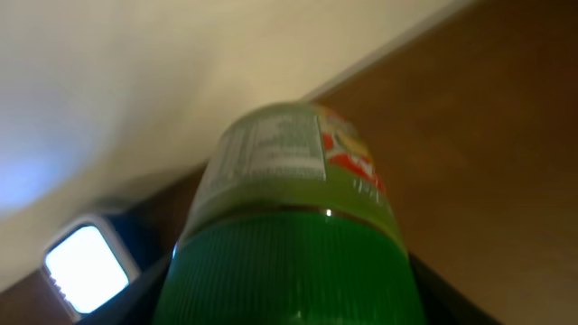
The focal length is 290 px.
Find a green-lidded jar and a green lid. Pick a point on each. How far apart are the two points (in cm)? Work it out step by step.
Green-lidded jar: pixel (292, 255), depth ≈ 6.1 cm
Green lid: pixel (277, 267), depth ≈ 5.9 cm
Offset across the image ≈ 0.3 cm
Depth offset = 6.1 - 5.9 = 0.2 cm
Straight-line distance = sqrt(offset across the image^2 + depth offset^2) = sqrt(0.3^2 + 0.2^2) = 0.4 cm
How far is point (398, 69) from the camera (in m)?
0.322
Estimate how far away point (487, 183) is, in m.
0.265
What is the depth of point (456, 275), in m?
0.253
